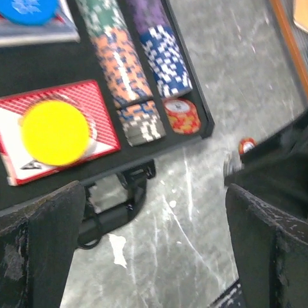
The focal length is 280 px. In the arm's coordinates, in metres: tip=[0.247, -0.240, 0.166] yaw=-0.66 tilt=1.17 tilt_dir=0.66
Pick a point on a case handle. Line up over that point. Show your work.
Case handle: pixel (115, 208)
Where the gripper would land: (81, 201)
Gap right in the picture ~ 0.029 m
Gap up in the picture ~ -0.008 m
Picture right, in the arm's axes = (cos(yaw), sin(yaw)) = (cos(-0.66), sin(-0.66)) = (0.790, -0.613)
Picture up, in the arm's axes = (-sin(yaw), cos(yaw)) = (0.613, 0.790)
Move = gap right * picture right + gap up * picture up = 0.029 * (0.790, -0.613) + (-0.008) * (0.613, 0.790) = (0.018, -0.024) m
Target = tip + move = (0.247, -0.240) + (0.018, -0.024) = (0.265, -0.264) m
Distance to move = sqrt(0.018**2 + (-0.024)**2) = 0.030 m
Lined up before the move (within 0.02 m)? 0.030 >= 0.02, so no
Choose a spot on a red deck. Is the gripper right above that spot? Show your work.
Red deck: pixel (99, 109)
Where the gripper would land: (81, 201)
Gap right in the picture ~ -0.005 m, ignoring height (the point only appears right of the landing spot because of the viewpoint)
Gap up in the picture ~ 0.077 m
Picture right, in the arm's axes = (cos(yaw), sin(yaw)) = (cos(-0.66), sin(-0.66)) = (0.790, -0.613)
Picture up, in the arm's axes = (-sin(yaw), cos(yaw)) = (0.613, 0.790)
Move = gap right * picture right + gap up * picture up = -0.005 * (0.790, -0.613) + 0.077 * (0.613, 0.790) = (0.043, 0.064) m
Target = tip + move = (0.247, -0.240) + (0.043, 0.064) = (0.290, -0.176) m
Distance to move = sqrt(0.043**2 + 0.064**2) = 0.077 m
Lined up (within 0.02 m)? 0.077 >= 0.02, so no
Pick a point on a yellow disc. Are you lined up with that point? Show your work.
Yellow disc: pixel (54, 133)
Where the gripper would land: (81, 201)
Gap right in the picture ~ -0.043 m
Gap up in the picture ~ 0.045 m
Picture right, in the arm's axes = (cos(yaw), sin(yaw)) = (cos(-0.66), sin(-0.66)) = (0.790, -0.613)
Picture up, in the arm's axes = (-sin(yaw), cos(yaw)) = (0.613, 0.790)
Move = gap right * picture right + gap up * picture up = -0.043 * (0.790, -0.613) + 0.045 * (0.613, 0.790) = (-0.006, 0.062) m
Target = tip + move = (0.247, -0.240) + (-0.006, 0.062) = (0.241, -0.178) m
Distance to move = sqrt((-0.006)**2 + 0.062**2) = 0.062 m
Lined up (within 0.02 m)? 0.062 >= 0.02, so no
